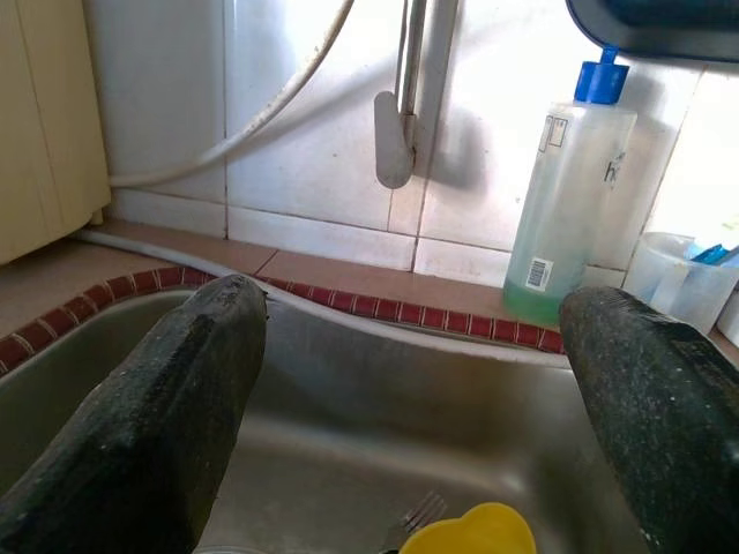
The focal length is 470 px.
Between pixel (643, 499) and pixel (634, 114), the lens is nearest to pixel (643, 499).
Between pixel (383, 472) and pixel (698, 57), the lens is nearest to pixel (698, 57).
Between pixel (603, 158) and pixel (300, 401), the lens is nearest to pixel (603, 158).
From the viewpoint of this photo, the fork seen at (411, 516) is 14.9 inches away.
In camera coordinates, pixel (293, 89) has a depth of 14.6 inches.
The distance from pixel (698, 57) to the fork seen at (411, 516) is 16.2 inches.
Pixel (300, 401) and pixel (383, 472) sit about 3.8 inches from each other.
